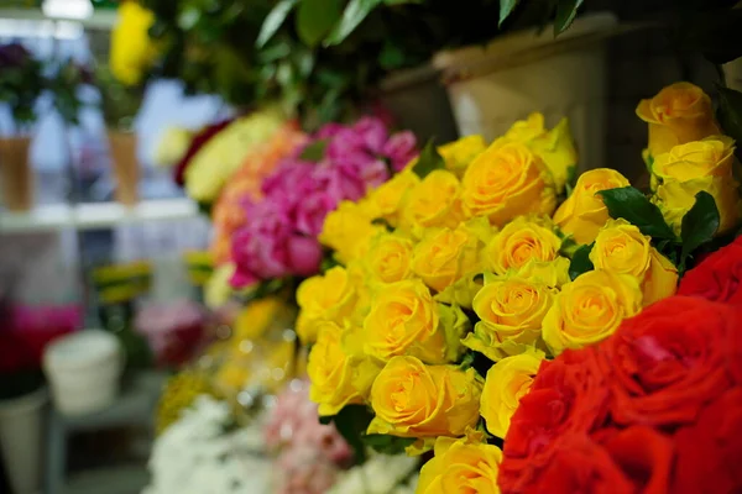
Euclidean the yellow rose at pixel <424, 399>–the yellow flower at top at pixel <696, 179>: 9 inches
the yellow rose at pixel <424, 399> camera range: 27 inches
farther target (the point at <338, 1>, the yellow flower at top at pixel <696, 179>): The point at <338, 1>
